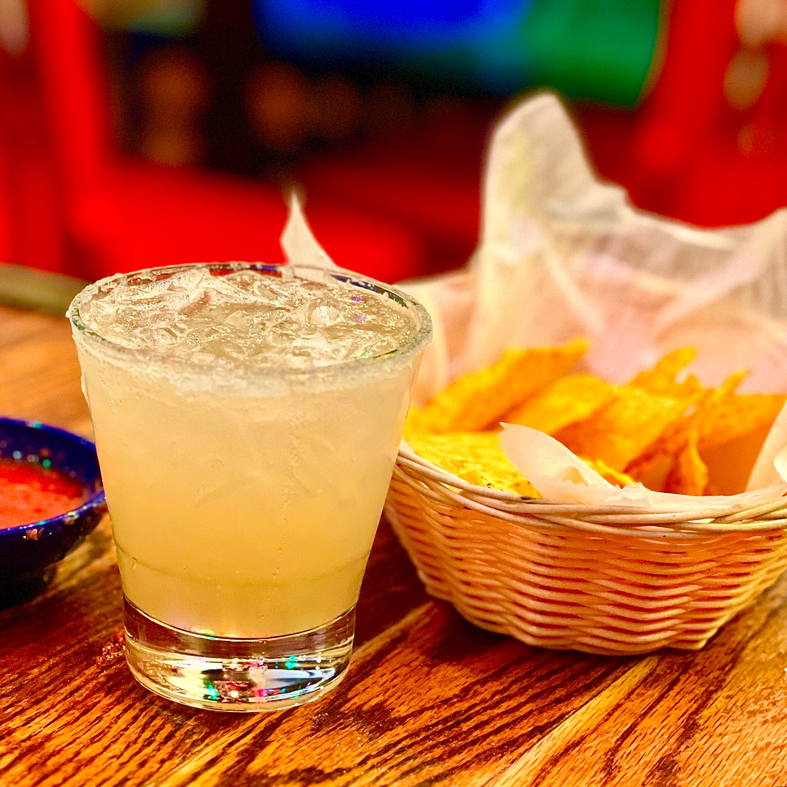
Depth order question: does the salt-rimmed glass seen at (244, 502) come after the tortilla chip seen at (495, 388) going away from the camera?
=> No
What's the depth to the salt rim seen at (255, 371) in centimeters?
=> 40.6 cm
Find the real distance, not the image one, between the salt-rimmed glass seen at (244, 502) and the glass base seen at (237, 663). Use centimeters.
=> 4.9 cm
